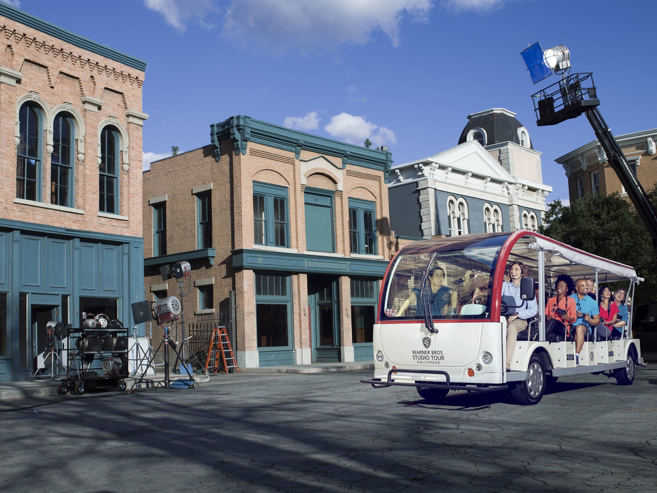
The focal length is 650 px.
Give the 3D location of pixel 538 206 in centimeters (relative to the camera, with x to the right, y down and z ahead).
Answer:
(1270, -243, 3941)

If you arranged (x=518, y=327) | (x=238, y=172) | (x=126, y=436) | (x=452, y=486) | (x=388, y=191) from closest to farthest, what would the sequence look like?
(x=452, y=486)
(x=126, y=436)
(x=518, y=327)
(x=238, y=172)
(x=388, y=191)

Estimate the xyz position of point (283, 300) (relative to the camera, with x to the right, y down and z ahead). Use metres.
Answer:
(-1.72, 2.06, 24.75)

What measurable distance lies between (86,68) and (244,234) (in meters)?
7.65

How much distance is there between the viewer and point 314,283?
2733cm

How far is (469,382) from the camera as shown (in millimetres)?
9758

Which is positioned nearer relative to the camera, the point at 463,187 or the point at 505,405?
the point at 505,405

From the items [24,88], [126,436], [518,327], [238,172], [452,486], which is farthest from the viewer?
[238,172]

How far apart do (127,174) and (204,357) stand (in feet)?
23.6

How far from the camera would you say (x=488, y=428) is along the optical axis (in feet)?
27.1

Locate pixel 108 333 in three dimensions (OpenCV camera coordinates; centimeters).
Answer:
(-521, 205, 1539)

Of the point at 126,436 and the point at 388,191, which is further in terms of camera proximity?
the point at 388,191

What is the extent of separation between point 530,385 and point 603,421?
1.84m

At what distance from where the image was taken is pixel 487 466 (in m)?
6.11

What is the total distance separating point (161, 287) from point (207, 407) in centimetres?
1564

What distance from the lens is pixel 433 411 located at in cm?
1002

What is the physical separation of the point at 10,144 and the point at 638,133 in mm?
31423

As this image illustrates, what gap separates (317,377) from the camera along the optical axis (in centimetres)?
1872

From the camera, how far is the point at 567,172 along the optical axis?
40.3 m

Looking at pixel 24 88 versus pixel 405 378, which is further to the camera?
pixel 24 88

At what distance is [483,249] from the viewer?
33.8 feet

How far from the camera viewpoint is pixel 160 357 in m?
25.0

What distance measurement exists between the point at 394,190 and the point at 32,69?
1901 centimetres
